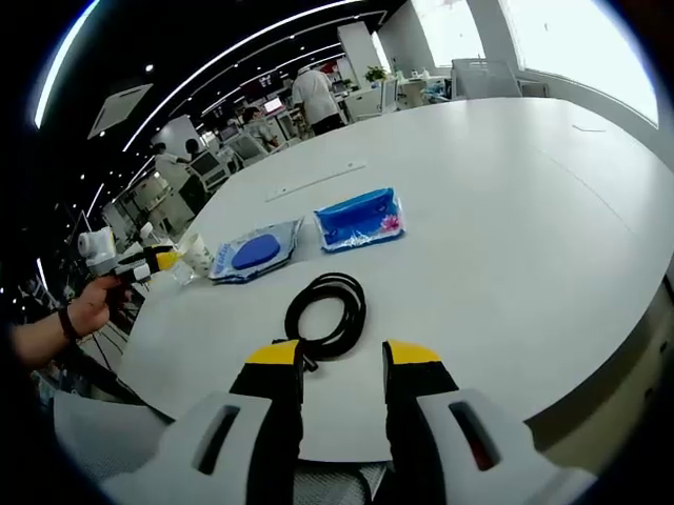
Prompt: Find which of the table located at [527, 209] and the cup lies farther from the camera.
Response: the cup

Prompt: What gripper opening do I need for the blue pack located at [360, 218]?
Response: 0.077 metres

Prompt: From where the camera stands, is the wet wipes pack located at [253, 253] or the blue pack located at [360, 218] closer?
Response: the blue pack

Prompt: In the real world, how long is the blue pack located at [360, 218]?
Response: 0.134 metres

